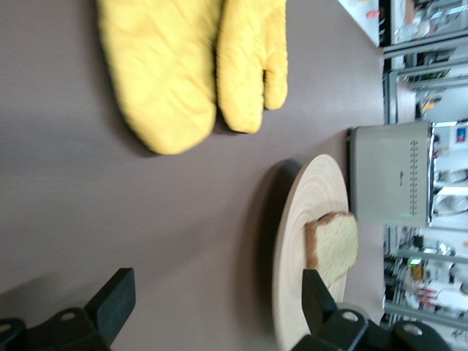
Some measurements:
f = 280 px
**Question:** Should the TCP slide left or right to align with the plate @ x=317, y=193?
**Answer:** Right.

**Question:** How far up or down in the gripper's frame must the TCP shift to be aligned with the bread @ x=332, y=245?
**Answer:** 0.062 meters down.

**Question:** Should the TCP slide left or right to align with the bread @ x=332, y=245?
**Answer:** Right.

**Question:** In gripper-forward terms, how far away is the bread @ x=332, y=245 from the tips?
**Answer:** 0.261 meters.

